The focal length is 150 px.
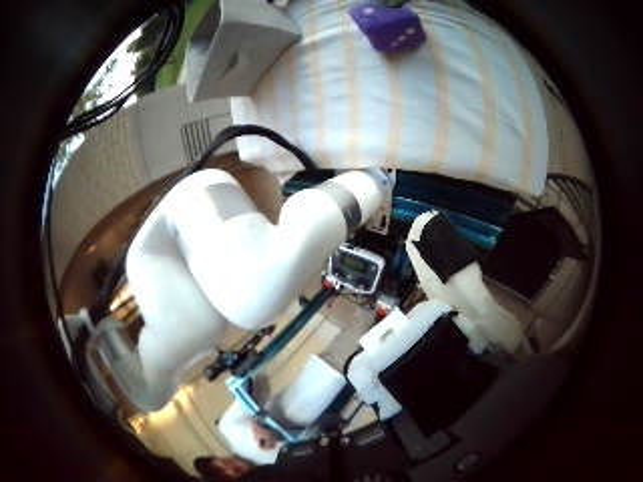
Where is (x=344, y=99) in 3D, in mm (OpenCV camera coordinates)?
(37, -216, 185)

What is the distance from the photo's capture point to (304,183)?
42.3cm

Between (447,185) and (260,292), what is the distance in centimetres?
31.4

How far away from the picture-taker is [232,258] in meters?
0.107

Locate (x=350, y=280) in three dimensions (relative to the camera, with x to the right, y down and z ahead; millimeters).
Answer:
(101, 145, 499)

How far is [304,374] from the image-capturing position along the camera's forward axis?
0.498m

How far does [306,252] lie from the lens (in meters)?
0.142

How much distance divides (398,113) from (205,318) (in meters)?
0.329

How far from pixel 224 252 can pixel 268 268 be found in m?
0.037

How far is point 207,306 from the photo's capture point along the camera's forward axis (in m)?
0.117

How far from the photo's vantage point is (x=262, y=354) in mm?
487

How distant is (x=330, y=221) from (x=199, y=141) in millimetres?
1440

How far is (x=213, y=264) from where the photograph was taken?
10.4cm

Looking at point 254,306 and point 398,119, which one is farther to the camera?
point 398,119

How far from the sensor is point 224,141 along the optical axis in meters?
0.181

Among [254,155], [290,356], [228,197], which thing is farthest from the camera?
[290,356]

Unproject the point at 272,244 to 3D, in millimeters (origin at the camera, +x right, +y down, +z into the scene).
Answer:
(-41, 6, 127)

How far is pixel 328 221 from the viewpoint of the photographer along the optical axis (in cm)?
17.1

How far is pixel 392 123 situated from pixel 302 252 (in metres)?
0.210

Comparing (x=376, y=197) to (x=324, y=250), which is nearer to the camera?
(x=324, y=250)

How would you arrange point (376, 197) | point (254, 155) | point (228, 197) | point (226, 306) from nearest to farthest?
1. point (226, 306)
2. point (228, 197)
3. point (376, 197)
4. point (254, 155)

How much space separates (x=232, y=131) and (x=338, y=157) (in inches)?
7.30

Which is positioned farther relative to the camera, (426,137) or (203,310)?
(426,137)
